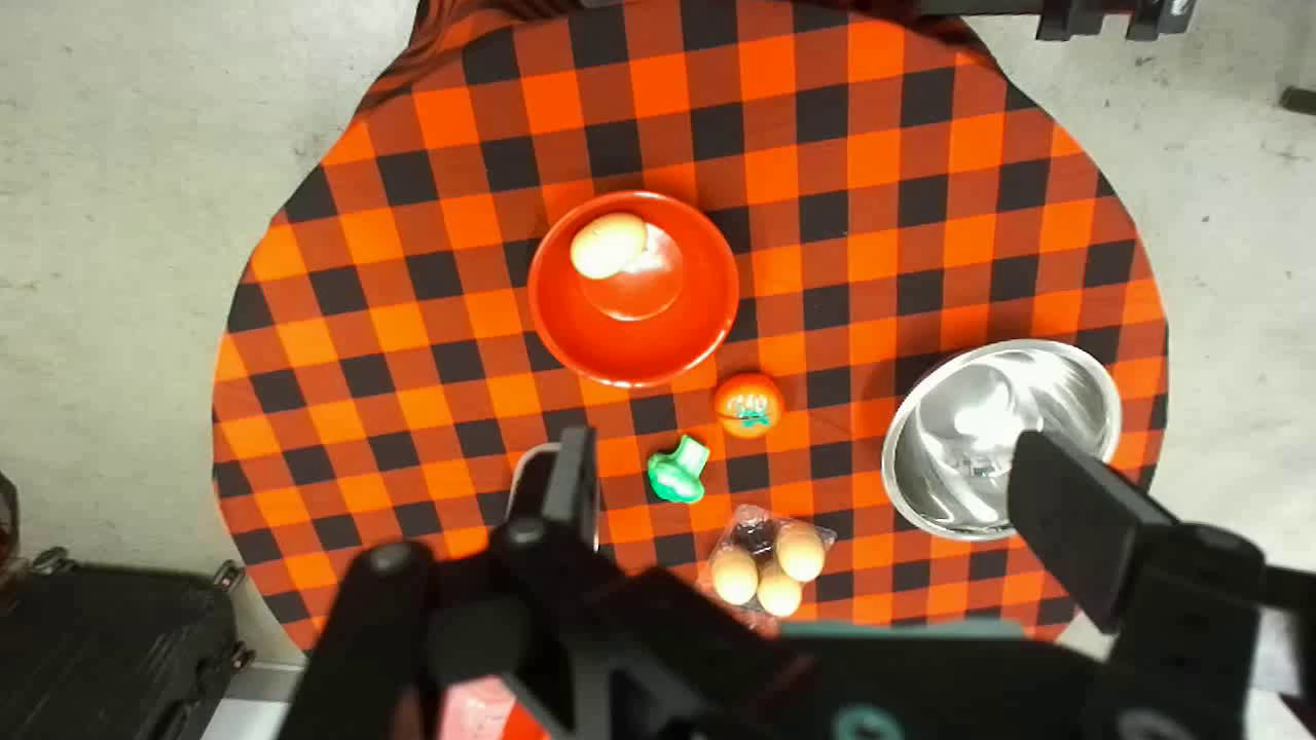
will need to grip the tomato, how wide is it
(Unit: m) The width across the tomato works out to 0.06 m.
Not the pixel distance, the real one: how far is the round table at [410, 308] from the pale tan egg at [606, 245] (m)? A straight line from the round table to the pale tan egg would be 0.19 m long.
Please compute the straight-line distance between the orange bowl at [658, 340] and the green broccoli at [678, 471]. (Unit: m) The distance from the orange bowl to the green broccoli is 0.13 m.
How wide does the hand have to open to take the green broccoli (m)? The width across the green broccoli works out to 0.05 m.
To pick up the orange bowl, how wide is it across (m)? The real-world width of the orange bowl is close to 0.17 m.
